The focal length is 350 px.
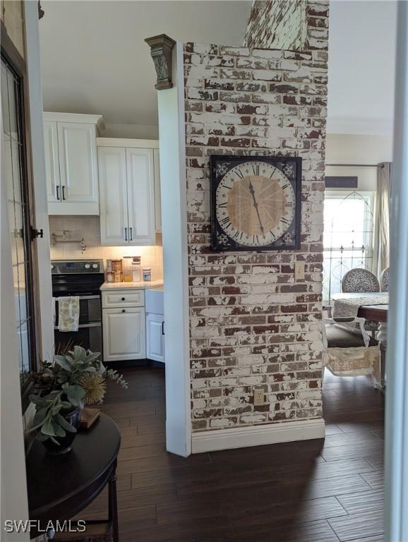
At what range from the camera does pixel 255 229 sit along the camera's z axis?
94.8 inches

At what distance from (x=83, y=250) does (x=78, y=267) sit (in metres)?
0.31

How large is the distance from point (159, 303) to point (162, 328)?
29cm

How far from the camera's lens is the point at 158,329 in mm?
4004

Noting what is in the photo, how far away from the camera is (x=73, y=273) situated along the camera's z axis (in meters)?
4.09

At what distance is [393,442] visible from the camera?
1.76 feet

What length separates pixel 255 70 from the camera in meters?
2.33

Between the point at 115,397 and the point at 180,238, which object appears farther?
the point at 115,397

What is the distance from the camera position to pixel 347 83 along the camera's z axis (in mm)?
4160

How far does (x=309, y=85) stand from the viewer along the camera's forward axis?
242 centimetres

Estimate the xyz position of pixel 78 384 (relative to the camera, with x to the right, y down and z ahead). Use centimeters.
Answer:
(-44, 40, 122)

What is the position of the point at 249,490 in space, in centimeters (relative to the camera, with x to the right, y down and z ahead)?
(27, 132, 208)

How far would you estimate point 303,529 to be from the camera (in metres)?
1.81

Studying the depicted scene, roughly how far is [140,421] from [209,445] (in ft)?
2.37

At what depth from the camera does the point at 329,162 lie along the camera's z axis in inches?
213

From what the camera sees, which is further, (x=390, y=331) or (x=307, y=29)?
(x=307, y=29)

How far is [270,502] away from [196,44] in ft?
9.29

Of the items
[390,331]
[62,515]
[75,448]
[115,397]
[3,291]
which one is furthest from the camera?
[115,397]

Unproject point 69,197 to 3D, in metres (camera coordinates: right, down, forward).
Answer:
(-1.57, -0.86, 4.03)

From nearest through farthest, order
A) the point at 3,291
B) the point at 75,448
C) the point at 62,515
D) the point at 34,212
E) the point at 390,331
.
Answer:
the point at 390,331 < the point at 3,291 < the point at 62,515 < the point at 75,448 < the point at 34,212

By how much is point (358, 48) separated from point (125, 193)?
290 centimetres

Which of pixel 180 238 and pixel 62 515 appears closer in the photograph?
pixel 62 515

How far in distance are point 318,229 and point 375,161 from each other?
3.85 meters
